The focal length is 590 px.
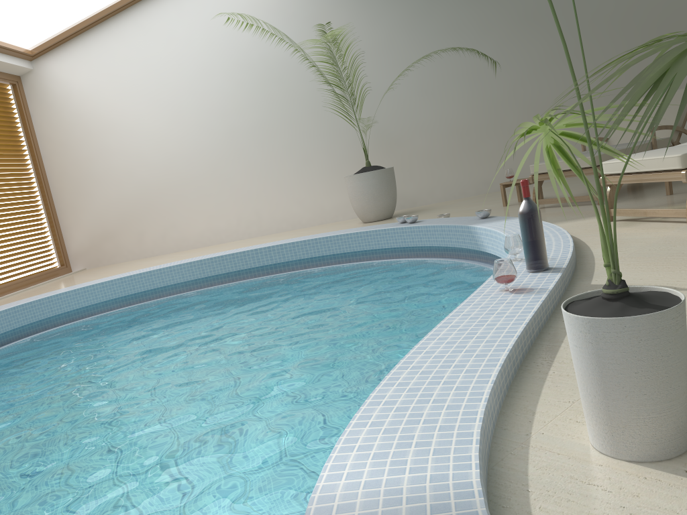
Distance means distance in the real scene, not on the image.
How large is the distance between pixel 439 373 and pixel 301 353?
1.75 m

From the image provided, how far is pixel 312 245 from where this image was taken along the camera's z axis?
6404mm

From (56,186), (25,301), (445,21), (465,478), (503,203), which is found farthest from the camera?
(56,186)

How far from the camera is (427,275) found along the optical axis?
491cm

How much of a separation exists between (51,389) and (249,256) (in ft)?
10.0

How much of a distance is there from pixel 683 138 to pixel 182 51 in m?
7.17

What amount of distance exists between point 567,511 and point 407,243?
15.5ft

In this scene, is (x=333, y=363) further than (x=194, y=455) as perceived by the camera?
Yes

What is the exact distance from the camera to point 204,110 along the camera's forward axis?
8.70 metres

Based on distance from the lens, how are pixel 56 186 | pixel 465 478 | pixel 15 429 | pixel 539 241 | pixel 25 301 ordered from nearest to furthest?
1. pixel 465 478
2. pixel 539 241
3. pixel 15 429
4. pixel 25 301
5. pixel 56 186

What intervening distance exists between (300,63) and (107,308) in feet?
14.4

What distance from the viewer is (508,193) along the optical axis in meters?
7.93

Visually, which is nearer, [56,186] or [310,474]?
[310,474]

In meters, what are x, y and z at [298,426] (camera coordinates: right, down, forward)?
(-0.18, 0.69, 2.42)

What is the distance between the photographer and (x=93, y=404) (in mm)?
3244

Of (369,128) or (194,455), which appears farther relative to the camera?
(369,128)

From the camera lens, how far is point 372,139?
859 centimetres

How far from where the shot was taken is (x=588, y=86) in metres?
1.21

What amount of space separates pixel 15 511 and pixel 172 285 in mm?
4512

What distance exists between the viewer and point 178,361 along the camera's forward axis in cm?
379

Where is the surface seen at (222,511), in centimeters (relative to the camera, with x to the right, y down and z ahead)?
(-38, 81, 189)

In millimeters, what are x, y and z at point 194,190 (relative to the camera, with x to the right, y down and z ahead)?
(-2234, -1009, 8903)

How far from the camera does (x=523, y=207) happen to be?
276cm
